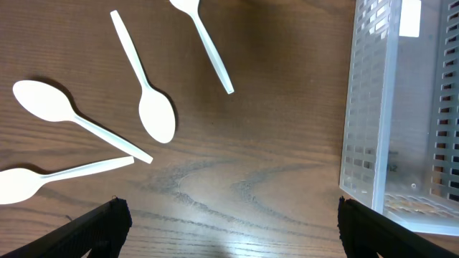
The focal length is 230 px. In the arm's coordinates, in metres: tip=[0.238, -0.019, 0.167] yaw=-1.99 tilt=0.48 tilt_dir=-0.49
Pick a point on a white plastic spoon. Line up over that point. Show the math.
White plastic spoon: pixel (21, 182)
Where the gripper would land: (226, 162)
Offset right in the image ≈ -0.238 m
Offset up in the image ≈ -0.025 m
Image right, in the arm's axes = (cos(yaw), sin(yaw)) = (cos(-1.99), sin(-1.99)) = (-0.407, -0.913)
Image up, in the arm's axes = (-sin(yaw), cos(yaw)) = (0.913, -0.407)
Move = offset right × image right + offset up × image up = -0.238 × (-0.407, -0.913) + (-0.025) × (0.913, -0.407) = (0.074, 0.227) m
Target = tip + move = (0.238, -0.019) + (0.074, 0.227) = (0.312, 0.208) m
Length of the move = √(0.074² + 0.227²) = 0.239 m
Lined up before moving (within 0.02 m)? 0.239 ≥ 0.02, so no
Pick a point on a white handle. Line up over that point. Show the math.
White handle: pixel (109, 137)
Where the gripper would land: (226, 162)
Offset right in the image ≈ -0.138 m
Offset up in the image ≈ 0.028 m
Image right, in the arm's axes = (cos(yaw), sin(yaw)) = (cos(-1.99), sin(-1.99)) = (-0.407, -0.913)
Image up, in the arm's axes = (-sin(yaw), cos(yaw)) = (0.913, -0.407)
Move = offset right × image right + offset up × image up = -0.138 × (-0.407, -0.913) + 0.028 × (0.913, -0.407) = (0.082, 0.115) m
Target = tip + move = (0.238, -0.019) + (0.082, 0.115) = (0.320, 0.096) m
Length of the move = √(0.082² + 0.115²) = 0.141 m
Lined up before moving (within 0.02 m)? 0.141 ≥ 0.02, so no
